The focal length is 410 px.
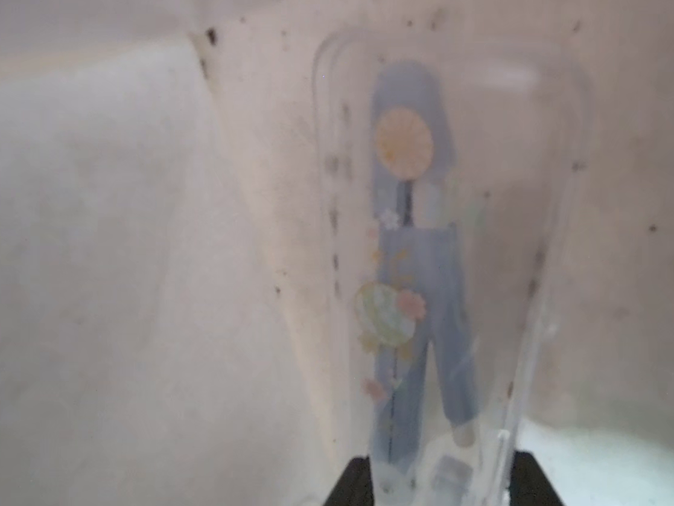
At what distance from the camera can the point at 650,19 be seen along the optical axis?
55mm

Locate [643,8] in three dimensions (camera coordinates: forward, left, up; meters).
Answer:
(0.055, -0.048, 0.036)

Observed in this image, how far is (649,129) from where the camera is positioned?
6.0cm

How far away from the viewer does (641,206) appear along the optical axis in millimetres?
66

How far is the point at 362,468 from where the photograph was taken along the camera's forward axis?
0.091 m

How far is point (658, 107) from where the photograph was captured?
5.8 cm

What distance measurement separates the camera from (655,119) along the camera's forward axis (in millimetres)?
59

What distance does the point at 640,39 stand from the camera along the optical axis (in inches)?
2.23

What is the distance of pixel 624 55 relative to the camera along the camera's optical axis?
0.059 m

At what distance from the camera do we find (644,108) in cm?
6.0
